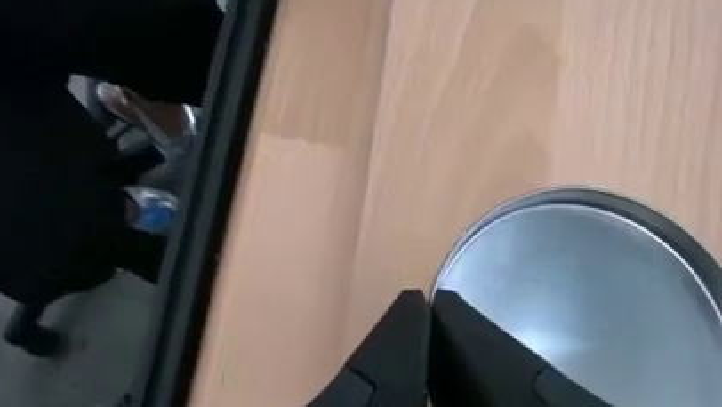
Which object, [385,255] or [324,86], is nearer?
[385,255]

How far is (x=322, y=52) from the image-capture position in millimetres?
294

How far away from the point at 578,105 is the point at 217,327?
0.184 metres

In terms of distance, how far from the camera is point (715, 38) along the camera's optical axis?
223 millimetres

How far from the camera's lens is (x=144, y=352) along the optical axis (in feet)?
0.851

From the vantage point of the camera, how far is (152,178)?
3.500 ft

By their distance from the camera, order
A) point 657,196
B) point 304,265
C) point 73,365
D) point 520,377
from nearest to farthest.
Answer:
1. point 520,377
2. point 657,196
3. point 304,265
4. point 73,365

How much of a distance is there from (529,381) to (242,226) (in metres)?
0.224

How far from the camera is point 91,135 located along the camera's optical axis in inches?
21.12

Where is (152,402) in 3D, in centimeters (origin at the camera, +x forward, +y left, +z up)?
(25.6, 9.3, -8.9)

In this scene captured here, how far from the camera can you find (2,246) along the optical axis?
0.493m

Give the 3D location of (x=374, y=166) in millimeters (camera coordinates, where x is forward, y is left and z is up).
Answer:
(226, -5, 15)

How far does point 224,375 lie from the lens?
26.0 cm

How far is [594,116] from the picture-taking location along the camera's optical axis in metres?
0.221

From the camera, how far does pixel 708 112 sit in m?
0.216

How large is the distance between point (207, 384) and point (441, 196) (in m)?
0.138

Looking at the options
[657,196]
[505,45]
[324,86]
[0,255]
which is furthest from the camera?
[0,255]

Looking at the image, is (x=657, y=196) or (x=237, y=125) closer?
(x=657, y=196)

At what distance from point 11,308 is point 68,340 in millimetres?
133

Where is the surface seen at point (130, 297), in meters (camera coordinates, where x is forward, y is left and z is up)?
(1.062, 0.422, -0.173)

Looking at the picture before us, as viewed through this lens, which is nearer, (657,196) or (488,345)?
(488,345)

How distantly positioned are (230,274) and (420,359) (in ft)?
0.693

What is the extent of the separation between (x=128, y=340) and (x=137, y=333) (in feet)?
0.065
